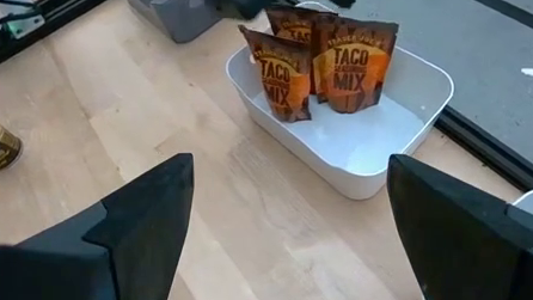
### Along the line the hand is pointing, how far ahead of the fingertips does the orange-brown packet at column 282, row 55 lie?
26.5cm

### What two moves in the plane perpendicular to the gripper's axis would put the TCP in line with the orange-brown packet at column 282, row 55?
Right by 1.6cm; down by 3.4cm

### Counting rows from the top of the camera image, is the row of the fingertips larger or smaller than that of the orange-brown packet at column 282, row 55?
Larger

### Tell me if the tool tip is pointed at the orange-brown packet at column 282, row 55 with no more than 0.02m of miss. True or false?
False

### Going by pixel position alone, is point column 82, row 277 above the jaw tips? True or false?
False

